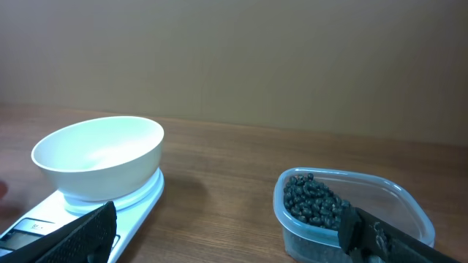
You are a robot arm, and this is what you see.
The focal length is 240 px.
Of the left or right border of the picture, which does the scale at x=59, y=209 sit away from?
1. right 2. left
1
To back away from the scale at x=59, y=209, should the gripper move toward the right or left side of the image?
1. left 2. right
2
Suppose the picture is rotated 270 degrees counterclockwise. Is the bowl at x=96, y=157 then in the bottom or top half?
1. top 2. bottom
1
